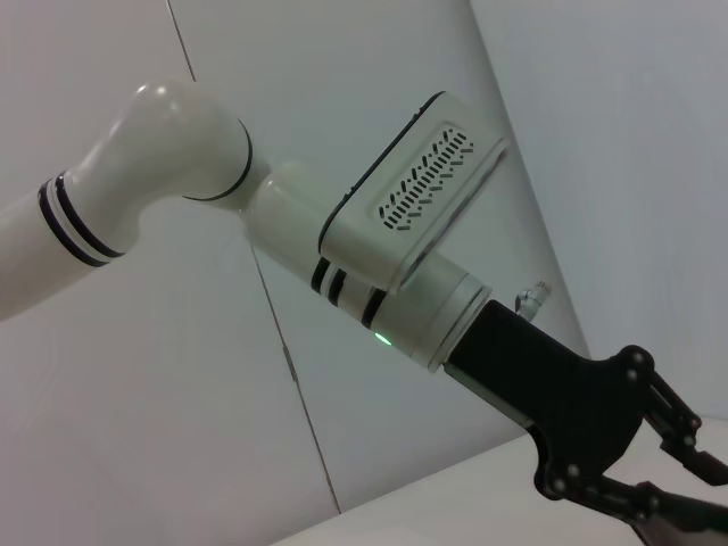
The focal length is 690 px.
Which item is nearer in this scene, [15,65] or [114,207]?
[114,207]

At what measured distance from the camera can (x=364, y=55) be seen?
858 mm

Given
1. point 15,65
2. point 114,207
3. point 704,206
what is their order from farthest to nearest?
point 15,65 → point 704,206 → point 114,207

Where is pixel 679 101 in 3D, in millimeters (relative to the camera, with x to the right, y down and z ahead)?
(278, -157, 629)

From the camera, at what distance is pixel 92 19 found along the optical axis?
2.611ft

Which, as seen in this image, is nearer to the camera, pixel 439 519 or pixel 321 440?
pixel 439 519

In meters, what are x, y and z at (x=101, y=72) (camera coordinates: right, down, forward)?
(-0.307, -0.231, 0.792)

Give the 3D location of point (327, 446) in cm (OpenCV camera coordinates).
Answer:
(-5.4, 20.7, 83.2)

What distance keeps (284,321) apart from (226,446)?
15.9 cm

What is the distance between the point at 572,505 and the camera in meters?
0.633

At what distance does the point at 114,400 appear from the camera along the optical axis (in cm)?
78.2

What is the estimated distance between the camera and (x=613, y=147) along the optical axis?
2.382 ft

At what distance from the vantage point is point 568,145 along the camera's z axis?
79.3cm

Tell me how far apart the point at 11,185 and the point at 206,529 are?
17.42 inches

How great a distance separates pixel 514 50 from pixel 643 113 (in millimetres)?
213

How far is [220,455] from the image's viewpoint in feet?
2.642

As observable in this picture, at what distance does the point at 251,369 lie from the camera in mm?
815

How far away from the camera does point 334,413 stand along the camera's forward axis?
836 mm

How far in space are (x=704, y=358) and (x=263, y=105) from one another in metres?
0.563

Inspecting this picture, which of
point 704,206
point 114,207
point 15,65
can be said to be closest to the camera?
point 114,207

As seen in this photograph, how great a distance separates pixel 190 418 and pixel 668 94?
606 millimetres

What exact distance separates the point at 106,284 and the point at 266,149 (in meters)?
0.242

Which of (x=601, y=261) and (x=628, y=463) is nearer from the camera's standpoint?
(x=628, y=463)
